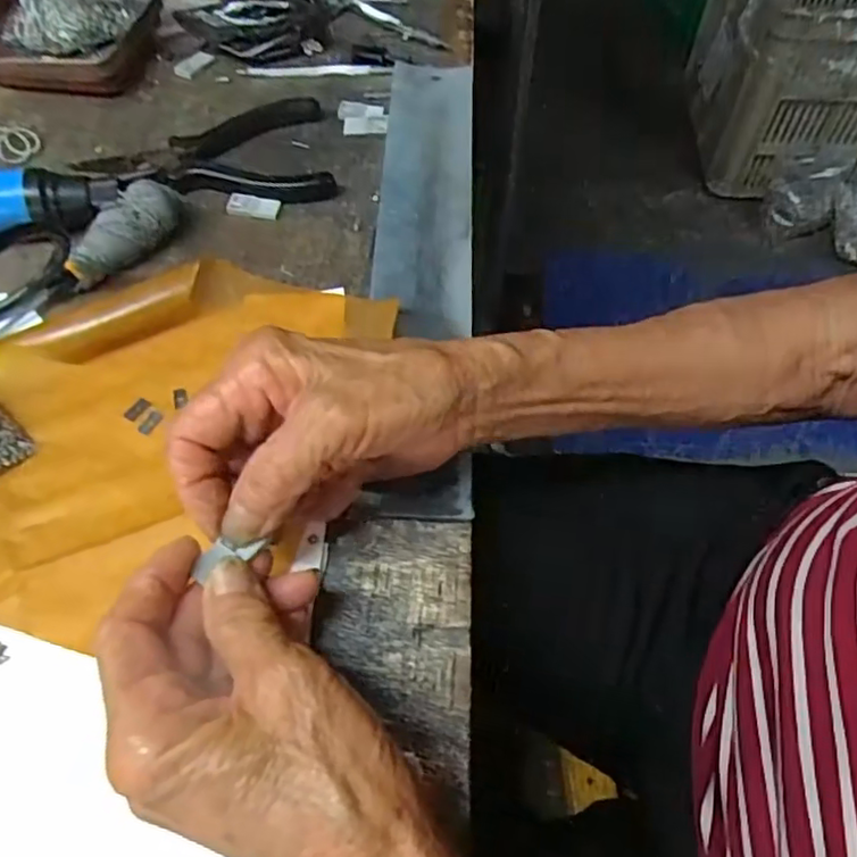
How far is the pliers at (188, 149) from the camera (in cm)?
41.0
